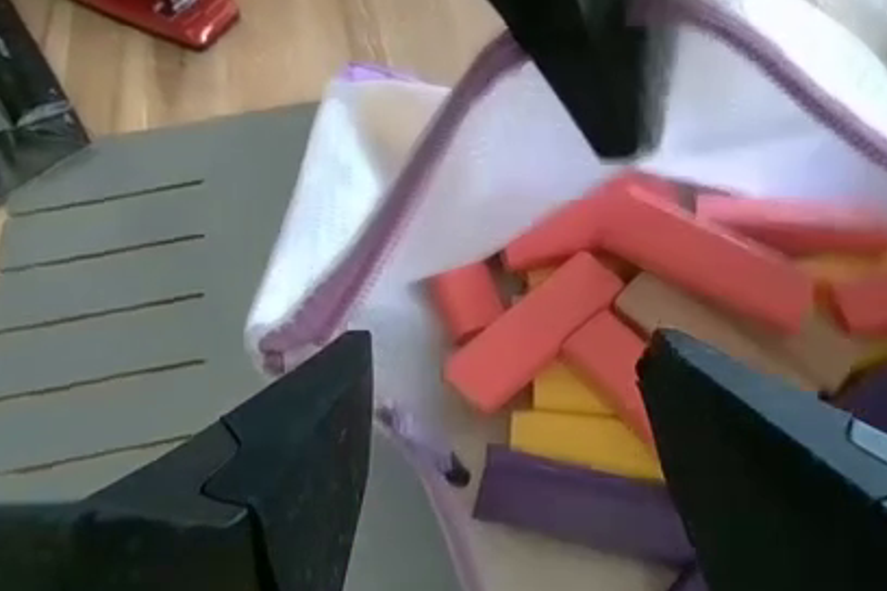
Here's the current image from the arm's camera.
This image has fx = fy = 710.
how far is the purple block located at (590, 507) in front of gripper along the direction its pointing ~98 mm
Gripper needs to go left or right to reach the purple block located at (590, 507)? right
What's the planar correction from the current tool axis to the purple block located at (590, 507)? right by 36 mm; down by 112 mm
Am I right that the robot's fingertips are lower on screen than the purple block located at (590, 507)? no
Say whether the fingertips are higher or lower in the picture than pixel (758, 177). lower
